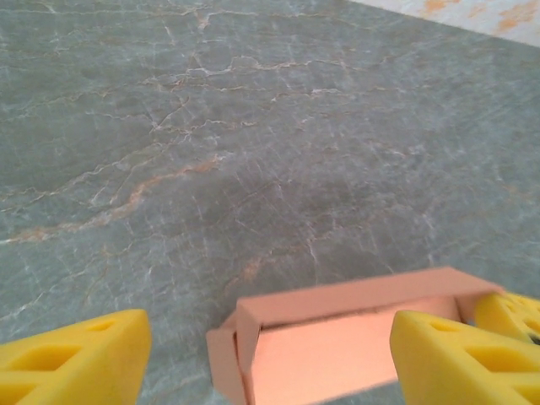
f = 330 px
From the jaws, how far left or right is the paper box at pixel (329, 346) in centimetres? Leave out the unit. Count right as positive.
Answer:
+3.3
The paper box — how far ahead of the fingertips along the approach axis in centimetres? Leave out the unit.
Answer:
6.2
